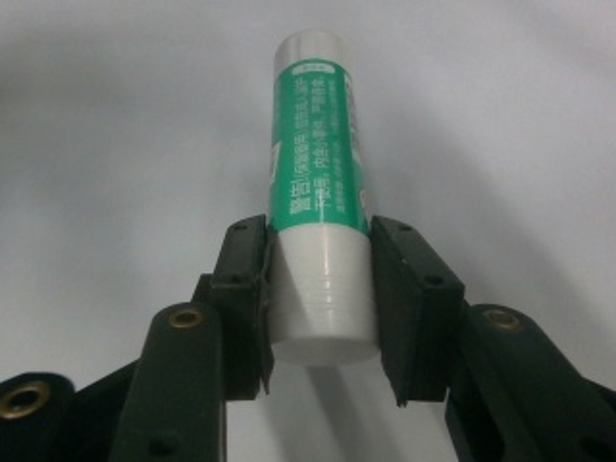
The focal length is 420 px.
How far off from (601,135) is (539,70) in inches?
1.66

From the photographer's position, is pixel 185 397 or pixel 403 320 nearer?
pixel 185 397

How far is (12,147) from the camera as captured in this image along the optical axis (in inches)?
7.28

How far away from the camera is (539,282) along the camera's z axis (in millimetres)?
149

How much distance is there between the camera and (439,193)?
0.548 ft

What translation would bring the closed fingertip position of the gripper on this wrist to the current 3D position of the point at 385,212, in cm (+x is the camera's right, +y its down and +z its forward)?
(2.9, -1.3, 5.1)

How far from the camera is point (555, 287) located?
147mm

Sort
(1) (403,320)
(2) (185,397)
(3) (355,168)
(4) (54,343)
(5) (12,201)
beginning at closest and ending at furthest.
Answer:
(2) (185,397), (1) (403,320), (3) (355,168), (4) (54,343), (5) (12,201)

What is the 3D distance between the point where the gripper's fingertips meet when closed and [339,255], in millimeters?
35

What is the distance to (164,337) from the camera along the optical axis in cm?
6.1

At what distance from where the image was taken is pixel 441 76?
19.9 cm

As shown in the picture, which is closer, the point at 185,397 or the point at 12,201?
the point at 185,397

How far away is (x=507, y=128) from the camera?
0.183 m

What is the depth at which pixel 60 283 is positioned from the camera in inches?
5.94

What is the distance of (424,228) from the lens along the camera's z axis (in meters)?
0.160

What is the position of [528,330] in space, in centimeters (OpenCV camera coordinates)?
(3.4, 1.6, 6.8)

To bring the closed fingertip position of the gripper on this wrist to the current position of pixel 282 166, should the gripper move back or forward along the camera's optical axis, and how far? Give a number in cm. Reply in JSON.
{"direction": "back", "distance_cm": 2.2}

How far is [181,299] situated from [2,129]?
133 millimetres

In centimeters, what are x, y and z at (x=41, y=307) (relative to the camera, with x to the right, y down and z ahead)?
(-9.8, 2.8, 14.7)

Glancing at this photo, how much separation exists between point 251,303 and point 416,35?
193mm

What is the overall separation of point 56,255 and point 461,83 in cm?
18.9

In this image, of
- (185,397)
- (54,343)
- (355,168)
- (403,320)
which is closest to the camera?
(185,397)

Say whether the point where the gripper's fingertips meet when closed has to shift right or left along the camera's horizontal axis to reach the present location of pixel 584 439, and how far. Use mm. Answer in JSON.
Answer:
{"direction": "right", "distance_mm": 30}

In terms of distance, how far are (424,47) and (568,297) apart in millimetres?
132

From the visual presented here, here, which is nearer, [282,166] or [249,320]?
[249,320]

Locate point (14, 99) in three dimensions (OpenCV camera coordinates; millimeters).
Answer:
(-149, -67, 200)

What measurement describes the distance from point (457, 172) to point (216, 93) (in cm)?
11.4
